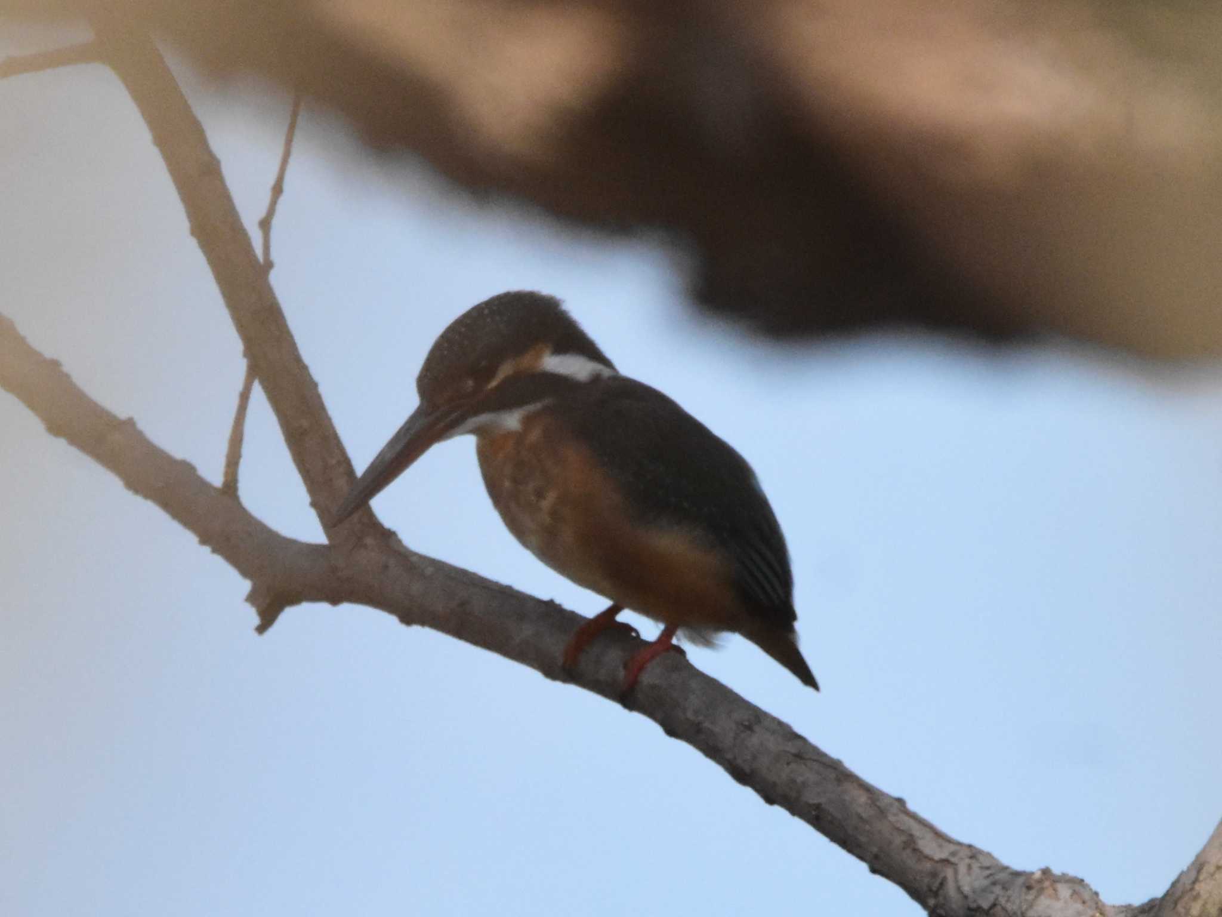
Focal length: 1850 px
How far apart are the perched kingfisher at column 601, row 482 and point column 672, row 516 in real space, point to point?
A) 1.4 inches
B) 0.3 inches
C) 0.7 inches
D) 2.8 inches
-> C) 0.7 inches
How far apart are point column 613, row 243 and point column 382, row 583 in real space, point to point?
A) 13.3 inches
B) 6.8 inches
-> B) 6.8 inches
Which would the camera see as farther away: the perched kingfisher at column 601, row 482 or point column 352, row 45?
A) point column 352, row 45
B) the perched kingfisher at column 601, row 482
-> A) point column 352, row 45
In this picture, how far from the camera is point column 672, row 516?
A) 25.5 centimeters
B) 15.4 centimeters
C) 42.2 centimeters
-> C) 42.2 centimeters
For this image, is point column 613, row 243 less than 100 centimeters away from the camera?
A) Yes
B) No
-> A) Yes
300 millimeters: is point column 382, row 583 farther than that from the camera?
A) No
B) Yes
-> B) Yes
